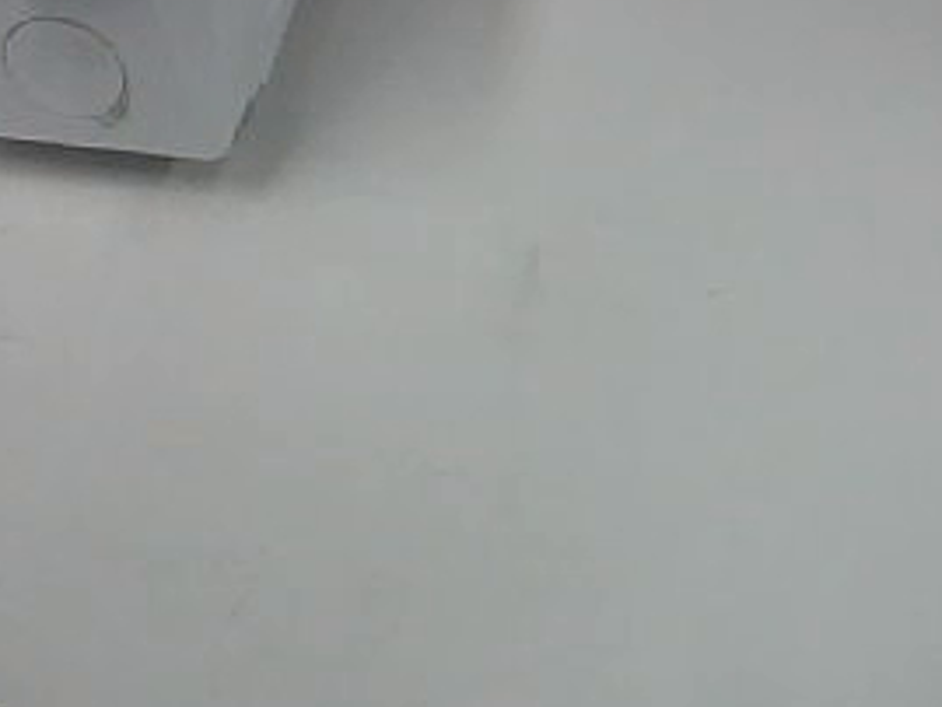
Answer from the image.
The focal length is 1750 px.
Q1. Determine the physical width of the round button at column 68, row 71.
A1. 36 mm

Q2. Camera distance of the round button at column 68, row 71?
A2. 508 mm

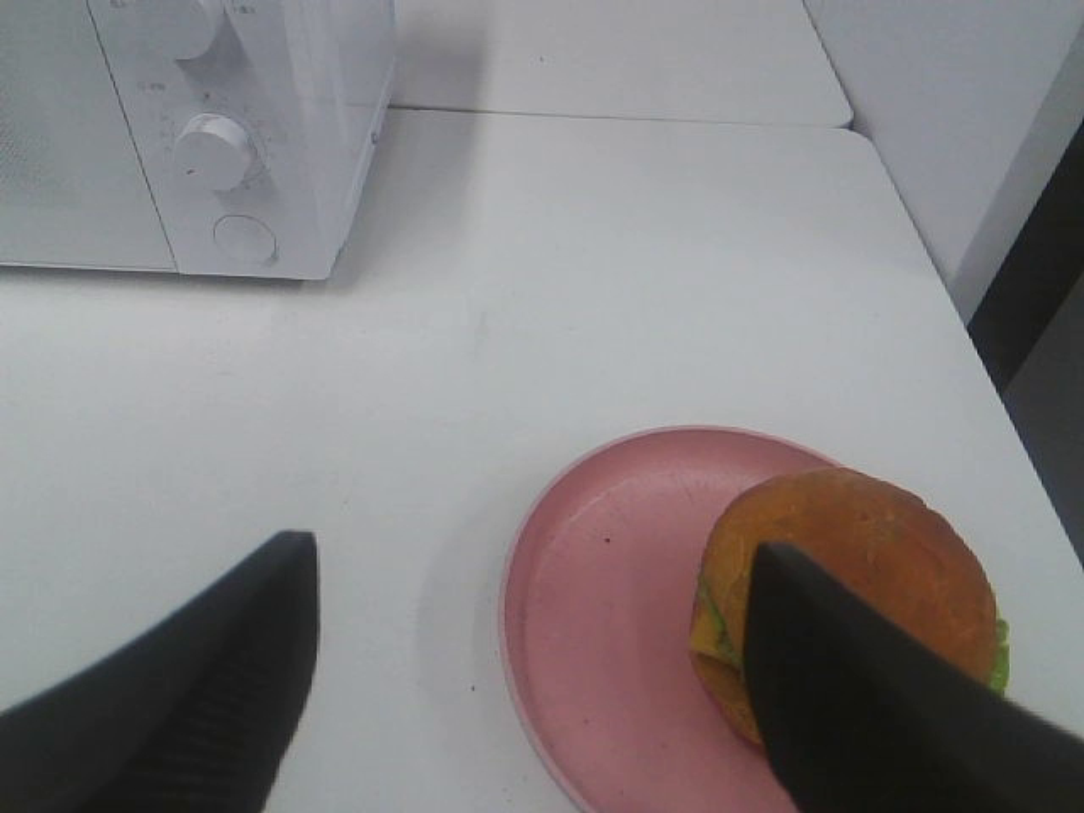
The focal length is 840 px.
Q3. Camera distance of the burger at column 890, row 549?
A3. 292 mm

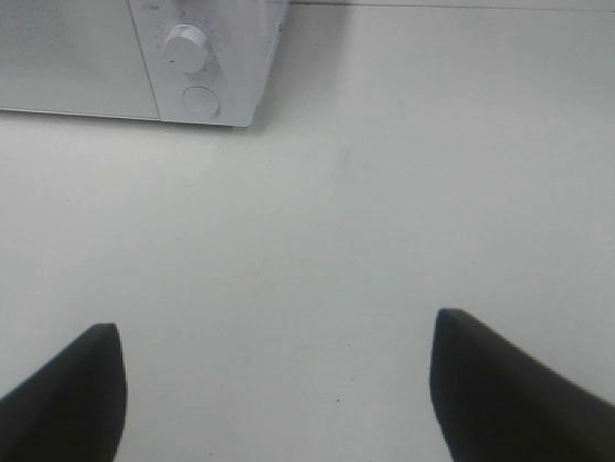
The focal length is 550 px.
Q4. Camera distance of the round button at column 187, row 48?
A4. 464 mm

